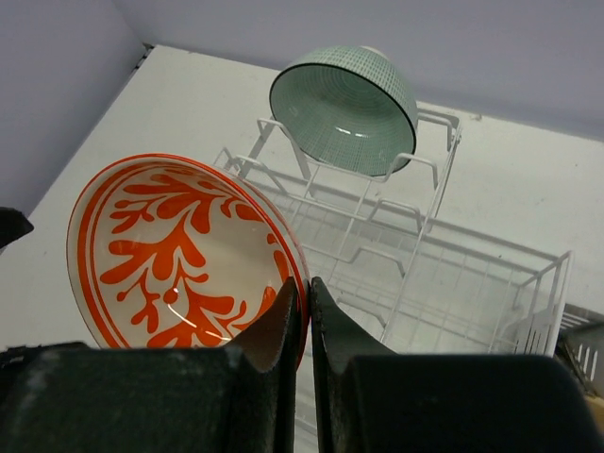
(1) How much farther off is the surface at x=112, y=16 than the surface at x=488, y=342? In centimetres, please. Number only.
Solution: 28.4
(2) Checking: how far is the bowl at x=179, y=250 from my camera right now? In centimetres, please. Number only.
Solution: 18.6
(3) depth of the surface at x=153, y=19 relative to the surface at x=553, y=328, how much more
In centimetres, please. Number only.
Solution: 40.2
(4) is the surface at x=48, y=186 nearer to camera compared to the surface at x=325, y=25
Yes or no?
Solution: No.
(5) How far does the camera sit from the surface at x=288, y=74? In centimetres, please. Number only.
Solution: 24.5
